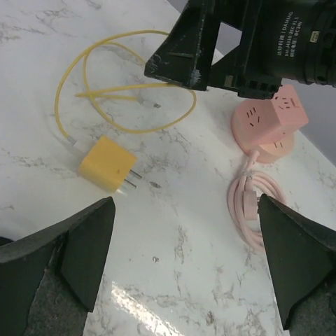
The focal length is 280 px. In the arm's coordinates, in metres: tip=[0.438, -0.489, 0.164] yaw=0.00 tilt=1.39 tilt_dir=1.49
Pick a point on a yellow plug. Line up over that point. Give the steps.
Yellow plug: at (108, 164)
Where the gripper would land: (119, 252)
Gap right in the image ≈ -0.027 m
Gap up in the image ≈ 0.074 m
Image right, in the arm's axes = (cos(yaw), sin(yaw)) = (cos(0.00), sin(0.00)) = (1.000, 0.000)
Image up, in the arm's axes = (-sin(yaw), cos(yaw)) = (0.000, 1.000)
Move = gap right × image right + gap up × image up = -0.027 × (1.000, 0.000) + 0.074 × (0.000, 1.000) = (-0.027, 0.074) m
Target = tip + move = (0.438, -0.489) + (-0.027, 0.074) = (0.411, -0.415) m
Length of the move = √((-0.027)² + 0.074²) = 0.079 m
Lined up before moving (within 0.02 m)? 0.079 ≥ 0.02, so no
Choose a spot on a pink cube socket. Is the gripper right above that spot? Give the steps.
Pink cube socket: at (279, 119)
Where the gripper would land: (119, 252)
Gap right in the image ≈ 0.150 m
Gap up in the image ≈ 0.151 m
Image right, in the arm's axes = (cos(yaw), sin(yaw)) = (cos(0.00), sin(0.00)) = (1.000, 0.000)
Image up, in the arm's axes = (-sin(yaw), cos(yaw)) = (0.000, 1.000)
Move = gap right × image right + gap up × image up = 0.150 × (1.000, 0.000) + 0.151 × (0.000, 1.000) = (0.150, 0.151) m
Target = tip + move = (0.438, -0.489) + (0.150, 0.151) = (0.588, -0.338) m
Length of the move = √(0.150² + 0.151²) = 0.213 m
Lined up (within 0.02 m)? 0.213 ≥ 0.02, so no
